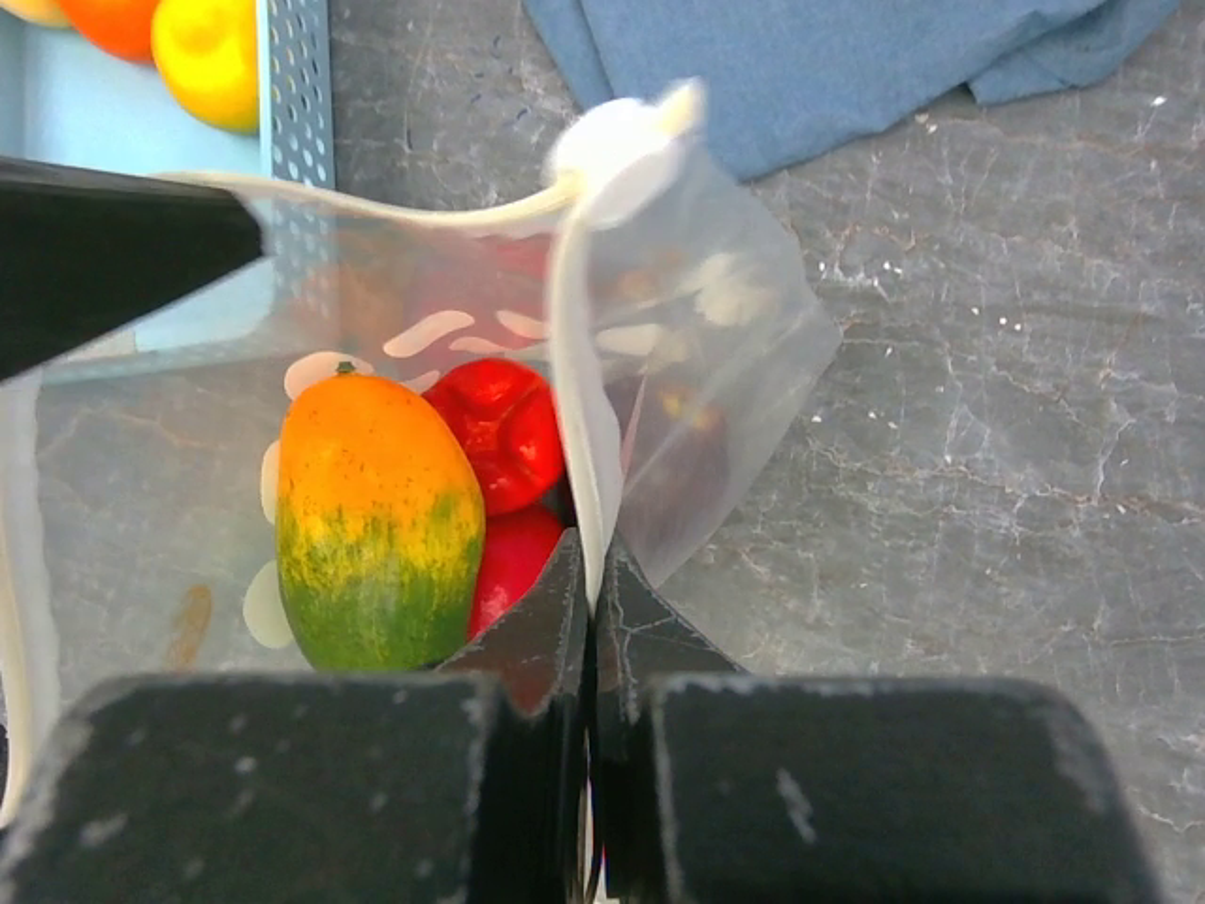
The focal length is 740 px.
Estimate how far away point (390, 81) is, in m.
0.403
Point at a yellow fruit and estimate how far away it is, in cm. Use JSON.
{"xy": [202, 38], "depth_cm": 35.2}
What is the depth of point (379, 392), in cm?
22.1
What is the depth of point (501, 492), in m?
0.259
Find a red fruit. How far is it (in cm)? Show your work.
Position in the image: (496, 405)
Edge pixels: (470, 361), (541, 494)
Size in the image = sqrt((541 - 470)^2 + (494 - 361)^2) = 151 px
Physical size: about 5.3 cm
Depth = focal length * physical size / size in the image = 740 * 5.3 / 151 = 26.0 cm
